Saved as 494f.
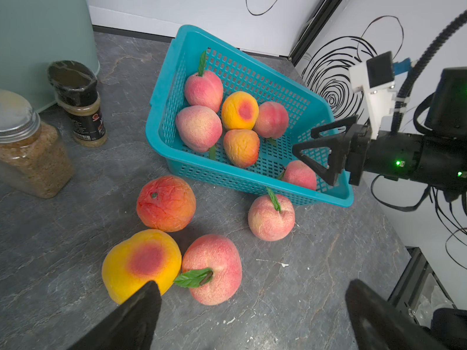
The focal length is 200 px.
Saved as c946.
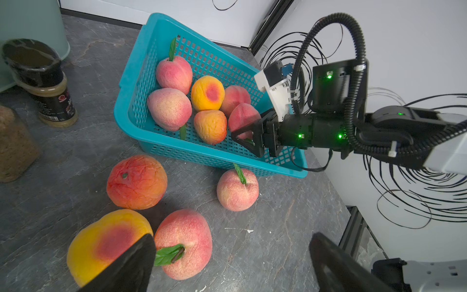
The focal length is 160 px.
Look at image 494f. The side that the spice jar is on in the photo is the left.
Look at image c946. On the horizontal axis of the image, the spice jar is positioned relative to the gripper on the left.
